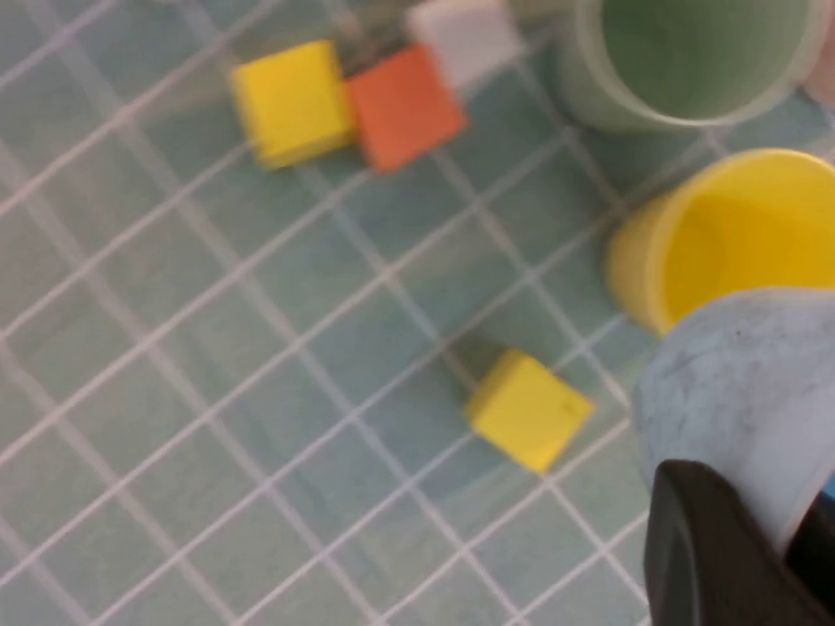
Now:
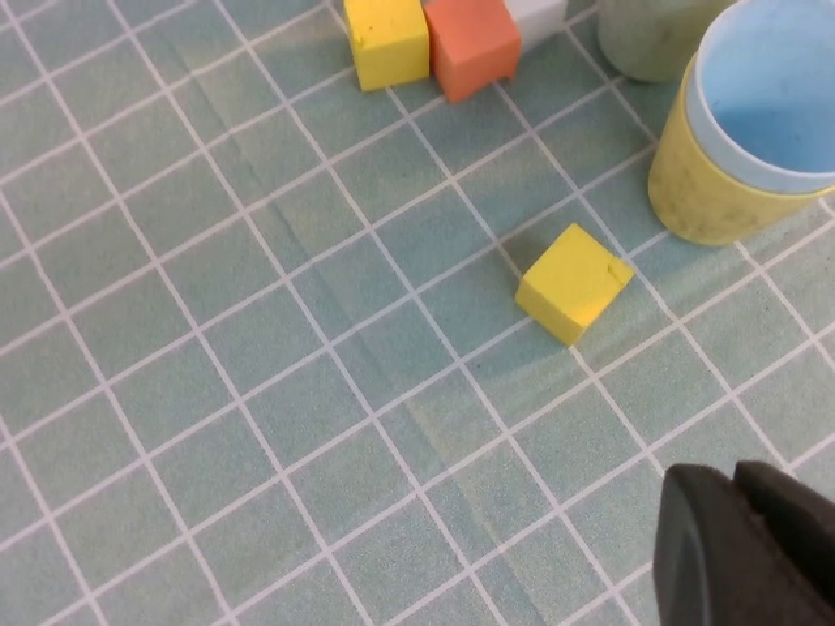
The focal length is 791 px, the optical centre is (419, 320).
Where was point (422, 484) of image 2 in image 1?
[382, 614]
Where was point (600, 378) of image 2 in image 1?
[556, 482]
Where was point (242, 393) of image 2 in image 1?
[179, 546]
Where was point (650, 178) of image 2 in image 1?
[608, 261]
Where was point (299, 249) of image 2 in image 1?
[220, 377]
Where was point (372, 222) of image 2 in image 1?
[298, 336]
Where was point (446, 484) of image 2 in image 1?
[406, 610]
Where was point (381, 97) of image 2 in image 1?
[295, 173]
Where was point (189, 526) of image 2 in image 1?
out of view
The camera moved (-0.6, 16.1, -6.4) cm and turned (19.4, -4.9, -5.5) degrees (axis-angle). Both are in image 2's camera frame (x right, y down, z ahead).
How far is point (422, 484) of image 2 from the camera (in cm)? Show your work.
Match in image 1: (382, 614)
Lens distortion: small
Without the rotation = (382, 614) rotated by (-19.4, 4.9, 5.5) degrees = (401, 974)
Disparity in y = 974 - 484 = 490 px
Pixels from centre = 974 - 320 = 654 px
Depth = (focal length * move down - pixels from centre * move ahead) / disparity = (791 * 16.1 - 654 * (-6.4)) / 490 = (12735.1 - (-4185.6)) / 490 = 16920.7 / 490 = 34.5 cm
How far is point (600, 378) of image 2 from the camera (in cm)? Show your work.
Match in image 1: (556, 482)
Lens distortion: small
Without the rotation = (556, 482) rotated by (-19.4, 4.9, 5.5) degrees = (620, 821)
Disparity in y = 821 - 378 = 443 px
Pixels from centre = 821 - 320 = 501 px
Depth = (focal length * move down - pixels from centre * move ahead) / disparity = (791 * 16.1 - 501 * (-6.4)) / 443 = (12735.1 - (-3206.4)) / 443 = 15941.5 / 443 = 36.0 cm
